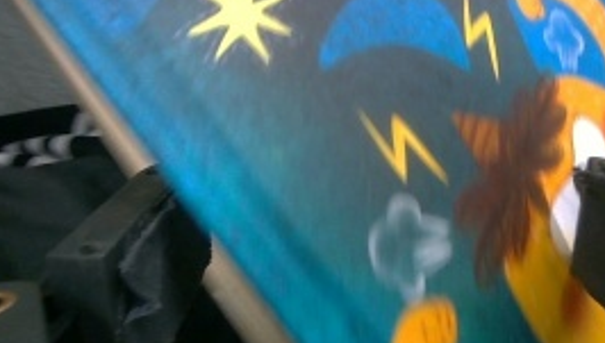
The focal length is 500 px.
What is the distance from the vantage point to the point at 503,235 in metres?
0.110

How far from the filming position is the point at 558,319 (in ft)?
0.313

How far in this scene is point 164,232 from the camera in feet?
0.260

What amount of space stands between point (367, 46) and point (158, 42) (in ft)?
0.128

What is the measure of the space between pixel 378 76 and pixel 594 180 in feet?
0.153

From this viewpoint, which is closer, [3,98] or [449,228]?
[449,228]

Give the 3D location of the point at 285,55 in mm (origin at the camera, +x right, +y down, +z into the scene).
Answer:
(-4, -26, 109)

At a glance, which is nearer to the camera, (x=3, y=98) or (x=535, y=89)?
(x=535, y=89)

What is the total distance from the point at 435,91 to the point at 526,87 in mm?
33

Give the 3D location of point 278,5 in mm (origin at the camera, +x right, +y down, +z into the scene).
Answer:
(-5, -38, 112)

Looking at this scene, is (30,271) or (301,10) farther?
(30,271)

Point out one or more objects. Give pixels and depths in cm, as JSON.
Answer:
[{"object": "deep blue picture book", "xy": [410, 103], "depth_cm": 11.4}]

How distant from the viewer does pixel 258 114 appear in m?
0.103

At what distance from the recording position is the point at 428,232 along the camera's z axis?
109mm

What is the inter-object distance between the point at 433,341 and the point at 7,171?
0.742 feet

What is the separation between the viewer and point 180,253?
0.279ft

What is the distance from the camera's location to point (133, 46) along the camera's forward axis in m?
0.082

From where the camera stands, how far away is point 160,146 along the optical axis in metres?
0.079
